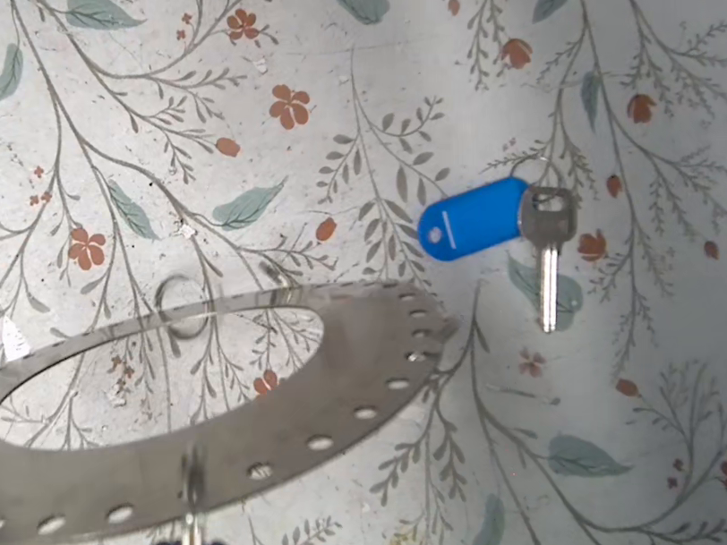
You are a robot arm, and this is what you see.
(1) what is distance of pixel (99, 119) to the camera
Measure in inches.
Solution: Approximately 8.5 inches
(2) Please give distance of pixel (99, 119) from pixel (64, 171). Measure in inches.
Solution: Approximately 0.9 inches
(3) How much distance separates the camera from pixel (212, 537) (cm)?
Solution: Approximately 22.8 centimetres
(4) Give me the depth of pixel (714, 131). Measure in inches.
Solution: Approximately 11.3 inches
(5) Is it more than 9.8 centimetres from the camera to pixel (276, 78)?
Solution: Yes
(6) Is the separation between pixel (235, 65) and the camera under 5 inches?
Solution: No
